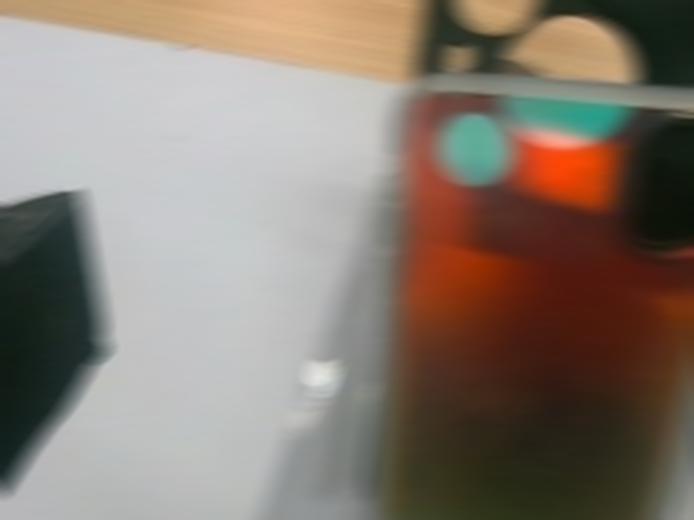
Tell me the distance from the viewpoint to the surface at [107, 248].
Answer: 26.7 cm
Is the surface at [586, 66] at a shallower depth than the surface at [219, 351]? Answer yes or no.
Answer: no
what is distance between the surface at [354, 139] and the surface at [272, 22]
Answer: 11.2 cm
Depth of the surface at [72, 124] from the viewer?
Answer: 30.2 cm
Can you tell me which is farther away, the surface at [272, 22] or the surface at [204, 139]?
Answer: the surface at [272, 22]
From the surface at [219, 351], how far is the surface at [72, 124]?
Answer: 14.4 cm
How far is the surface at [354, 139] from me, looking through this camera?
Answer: 26.5 cm
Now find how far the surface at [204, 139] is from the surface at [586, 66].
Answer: 17.4 cm
